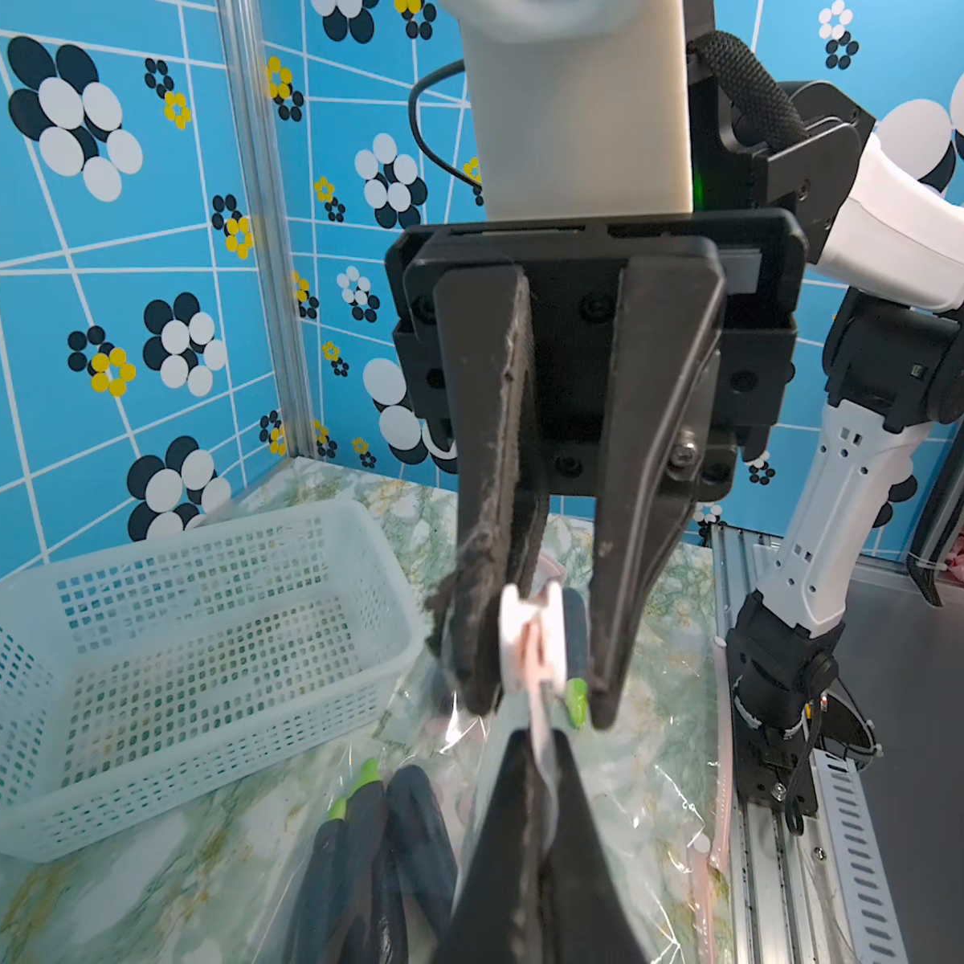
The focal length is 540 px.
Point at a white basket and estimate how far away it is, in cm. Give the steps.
Pixel: (161, 664)
Opposite edges: (86, 555), (191, 798)
Size in pixels = sqrt((191 - 86)^2 + (798 - 555)^2) = 265 px
Actual size: about 25.7 cm
Distance from the camera = focal length * actual size / size in pixels = 540 * 25.7 / 265 = 52.4 cm
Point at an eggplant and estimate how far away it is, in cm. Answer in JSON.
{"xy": [418, 835], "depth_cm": 43.0}
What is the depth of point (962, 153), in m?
0.60
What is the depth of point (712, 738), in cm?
55.5
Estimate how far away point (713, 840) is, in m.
0.47
